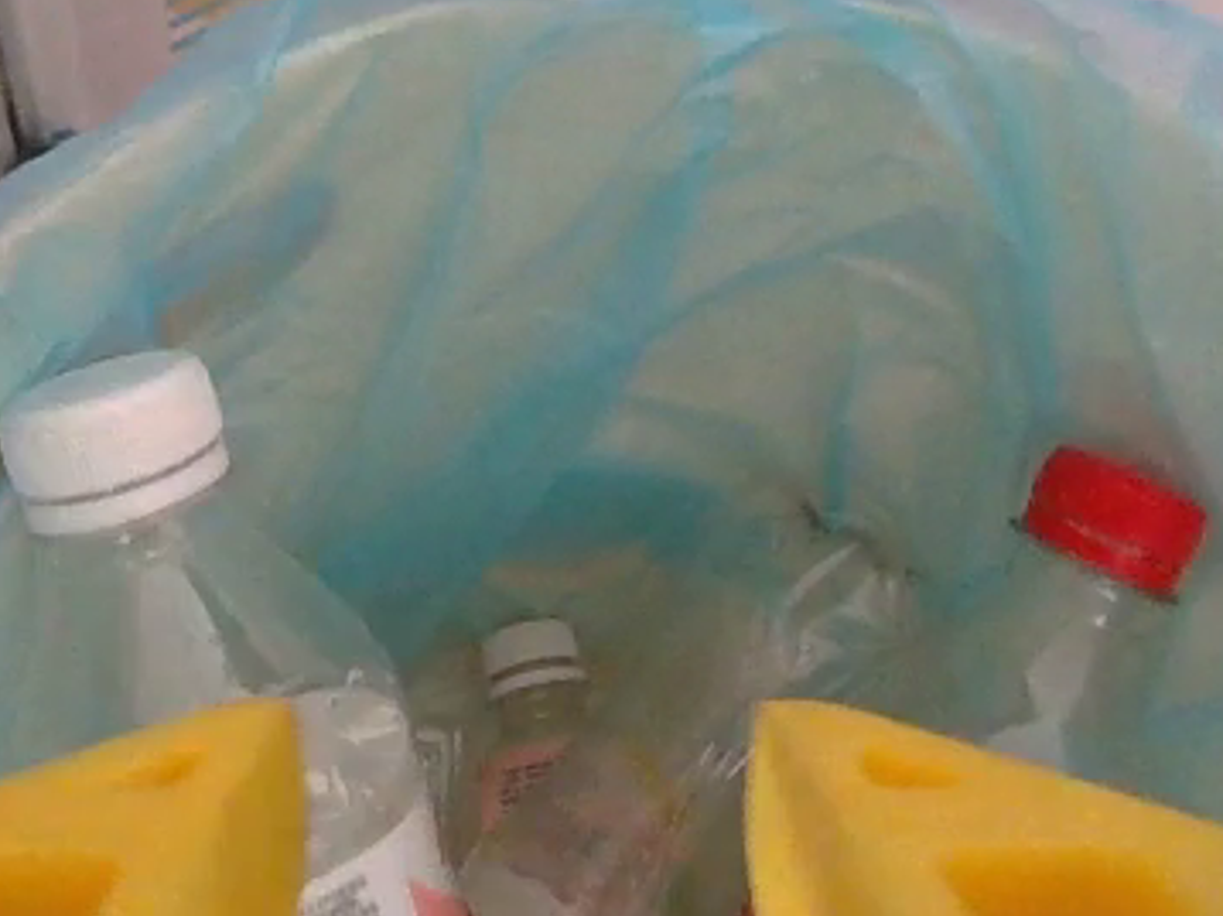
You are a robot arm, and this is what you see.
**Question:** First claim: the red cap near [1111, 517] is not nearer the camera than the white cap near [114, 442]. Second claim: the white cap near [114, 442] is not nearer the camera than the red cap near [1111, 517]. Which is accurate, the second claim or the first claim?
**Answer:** the first claim

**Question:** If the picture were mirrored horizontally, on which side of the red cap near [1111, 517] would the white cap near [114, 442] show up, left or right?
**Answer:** right

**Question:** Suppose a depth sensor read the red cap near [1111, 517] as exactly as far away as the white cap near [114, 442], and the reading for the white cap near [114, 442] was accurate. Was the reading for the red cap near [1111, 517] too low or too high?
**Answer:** too low

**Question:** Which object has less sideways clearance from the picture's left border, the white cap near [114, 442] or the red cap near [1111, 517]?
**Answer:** the white cap

